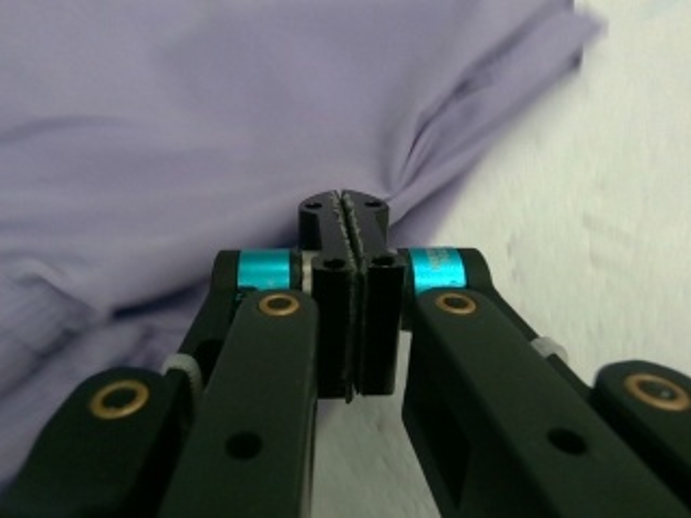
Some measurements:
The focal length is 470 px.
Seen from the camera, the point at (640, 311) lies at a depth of 11.1 cm.
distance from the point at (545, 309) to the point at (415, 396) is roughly 4.8 cm
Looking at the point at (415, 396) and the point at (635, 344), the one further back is the point at (635, 344).
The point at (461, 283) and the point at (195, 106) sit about 8.8 cm from each other.
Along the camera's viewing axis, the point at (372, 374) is 8.9 cm out.
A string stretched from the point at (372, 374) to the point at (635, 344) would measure 6.0 cm.
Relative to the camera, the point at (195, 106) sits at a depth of 12.7 cm.
